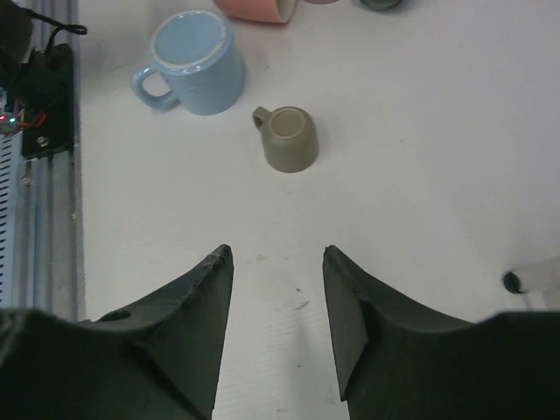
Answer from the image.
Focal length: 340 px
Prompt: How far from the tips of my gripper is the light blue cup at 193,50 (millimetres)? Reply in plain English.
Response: I estimate 331 mm.

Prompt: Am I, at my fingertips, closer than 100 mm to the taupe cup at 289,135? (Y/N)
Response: N

